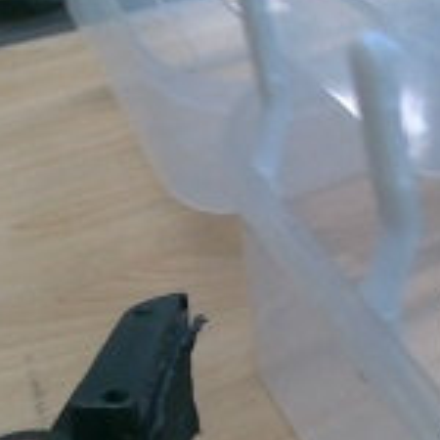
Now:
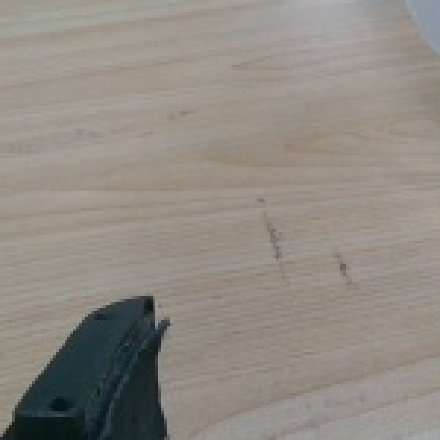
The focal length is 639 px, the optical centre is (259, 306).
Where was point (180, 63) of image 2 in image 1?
out of view
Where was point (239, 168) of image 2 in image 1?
[10, 329]
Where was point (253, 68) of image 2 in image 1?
[32, 227]
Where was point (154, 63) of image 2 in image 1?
out of view
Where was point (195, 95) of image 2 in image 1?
out of view
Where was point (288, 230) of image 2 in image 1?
[53, 383]
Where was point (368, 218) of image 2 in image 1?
hidden
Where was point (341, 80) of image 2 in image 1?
[113, 227]
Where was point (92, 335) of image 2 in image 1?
on the gripper
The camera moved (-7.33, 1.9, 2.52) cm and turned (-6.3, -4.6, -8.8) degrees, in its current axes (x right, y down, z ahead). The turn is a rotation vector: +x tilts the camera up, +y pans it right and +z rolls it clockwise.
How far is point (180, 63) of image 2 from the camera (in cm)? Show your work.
Same point in image 1: out of view, so can't triangulate
Depth by eye ≈ 28.5 cm
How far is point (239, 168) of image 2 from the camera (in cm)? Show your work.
Same point in image 1: (10, 329)
Lens distortion: small
Without the rotation = (10, 329) rotated by (6.3, 4.6, 8.8) degrees = (71, 226)
Shift in x = 71 - 239 = -168 px
Pixels from centre = 71 - 259 = -188 px
Depth = (focal length * move right - pixels from centre * move ahead) / shift = (639 * (-7.33) - (-188) * 2.52) / (-168) = (-4683.87 - (-473.76)) / (-168) = -4210.11 / (-168) = 25.1 cm
